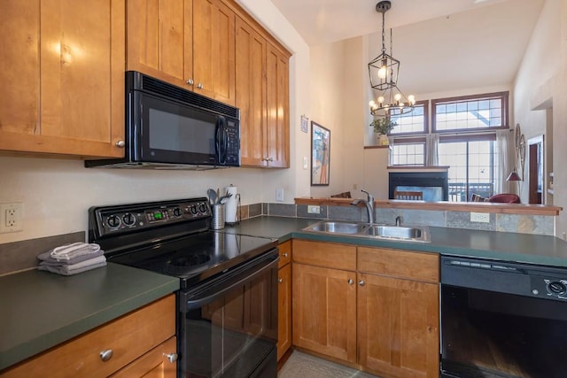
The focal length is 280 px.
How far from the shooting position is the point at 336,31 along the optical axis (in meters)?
2.53

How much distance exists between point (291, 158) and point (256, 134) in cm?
55

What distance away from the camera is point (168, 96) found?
131cm

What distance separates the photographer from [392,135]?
816 cm

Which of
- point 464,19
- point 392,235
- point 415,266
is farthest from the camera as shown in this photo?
point 464,19

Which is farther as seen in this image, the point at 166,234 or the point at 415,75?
the point at 415,75

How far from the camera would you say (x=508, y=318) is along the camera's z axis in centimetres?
141

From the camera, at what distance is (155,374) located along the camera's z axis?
3.13ft

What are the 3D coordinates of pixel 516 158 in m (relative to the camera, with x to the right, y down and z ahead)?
(5.56, -0.74, 6.76)

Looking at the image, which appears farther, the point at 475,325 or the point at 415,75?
the point at 415,75

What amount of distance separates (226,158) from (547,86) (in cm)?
504

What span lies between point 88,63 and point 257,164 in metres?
1.20

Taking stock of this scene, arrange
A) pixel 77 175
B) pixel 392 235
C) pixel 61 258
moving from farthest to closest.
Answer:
pixel 392 235 → pixel 77 175 → pixel 61 258

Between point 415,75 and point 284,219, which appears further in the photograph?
point 415,75

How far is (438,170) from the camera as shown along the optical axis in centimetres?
607

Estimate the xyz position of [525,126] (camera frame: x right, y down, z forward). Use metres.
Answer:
(4.98, -1.29, 5.83)

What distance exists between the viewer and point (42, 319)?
0.75 m

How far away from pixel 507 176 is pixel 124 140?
847 centimetres

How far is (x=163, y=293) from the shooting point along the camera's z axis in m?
0.98

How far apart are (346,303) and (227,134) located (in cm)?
128

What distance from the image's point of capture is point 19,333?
68cm

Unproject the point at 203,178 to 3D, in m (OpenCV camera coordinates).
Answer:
(-0.58, -0.08, 2.04)

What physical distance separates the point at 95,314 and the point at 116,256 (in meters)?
0.60
